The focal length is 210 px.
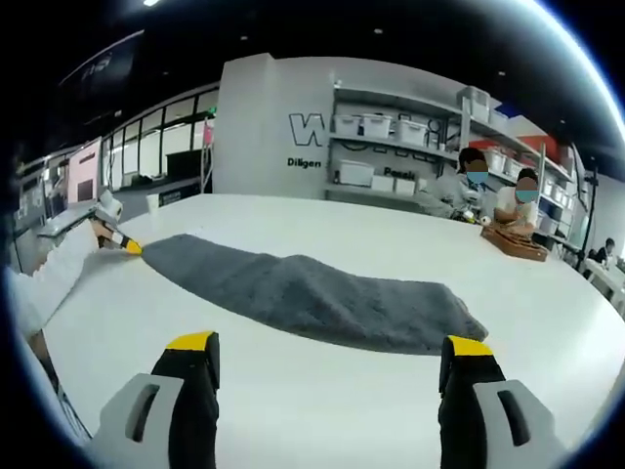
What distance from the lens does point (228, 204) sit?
905 millimetres

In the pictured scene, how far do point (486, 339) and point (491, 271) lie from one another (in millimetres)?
337

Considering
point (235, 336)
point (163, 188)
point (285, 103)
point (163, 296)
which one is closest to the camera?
point (235, 336)

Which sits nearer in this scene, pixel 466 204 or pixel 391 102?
pixel 466 204

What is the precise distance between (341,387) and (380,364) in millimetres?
58

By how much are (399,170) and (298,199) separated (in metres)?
1.963

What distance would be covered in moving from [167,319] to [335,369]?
25.2 centimetres

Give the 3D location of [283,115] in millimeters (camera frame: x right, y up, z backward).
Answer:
(-552, 1725, -2358)

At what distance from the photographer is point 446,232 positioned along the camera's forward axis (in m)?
0.786

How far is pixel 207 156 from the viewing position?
2362mm

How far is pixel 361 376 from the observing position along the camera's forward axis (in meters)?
0.199

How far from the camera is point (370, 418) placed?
0.482ft

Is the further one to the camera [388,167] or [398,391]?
[388,167]

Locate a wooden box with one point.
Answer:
(518, 244)

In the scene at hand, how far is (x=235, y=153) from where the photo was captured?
250.5 centimetres

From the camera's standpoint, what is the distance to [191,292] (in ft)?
0.988

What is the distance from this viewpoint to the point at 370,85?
2.100 meters

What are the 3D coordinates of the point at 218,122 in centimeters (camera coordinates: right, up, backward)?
(-151.6, 173.0, -228.5)
